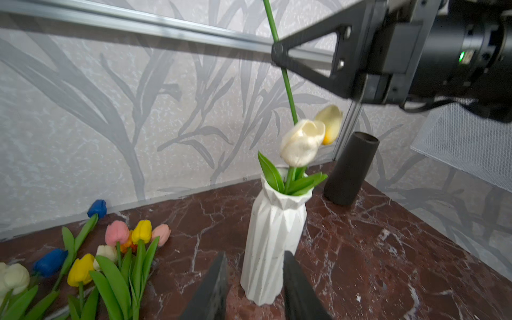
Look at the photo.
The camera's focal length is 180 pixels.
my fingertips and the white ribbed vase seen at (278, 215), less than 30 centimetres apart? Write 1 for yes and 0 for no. 1
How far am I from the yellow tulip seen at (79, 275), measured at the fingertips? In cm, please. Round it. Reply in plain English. From the end effector fingertips to the yellow tulip seen at (79, 275) it is 39 centimetres.
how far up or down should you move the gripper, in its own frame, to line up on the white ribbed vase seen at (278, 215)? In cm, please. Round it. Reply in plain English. The gripper's vertical error to the white ribbed vase seen at (278, 215), expressed in its own frame, is 7 centimetres down.
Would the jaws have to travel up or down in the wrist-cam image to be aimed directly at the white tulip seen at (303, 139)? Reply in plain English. Per the wrist feed, pointing the jaws at the white tulip seen at (303, 139) needs a move up.
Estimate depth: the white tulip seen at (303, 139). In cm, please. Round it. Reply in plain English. The estimated depth of the white tulip seen at (303, 139) from the camera is 15 centimetres.
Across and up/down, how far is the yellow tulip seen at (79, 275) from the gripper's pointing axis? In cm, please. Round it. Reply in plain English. The in-plane displacement from the gripper axis to the yellow tulip seen at (79, 275) amounts to 29 centimetres left and 21 centimetres down.
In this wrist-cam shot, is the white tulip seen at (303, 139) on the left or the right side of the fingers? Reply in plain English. The white tulip seen at (303, 139) is positioned to the gripper's right.
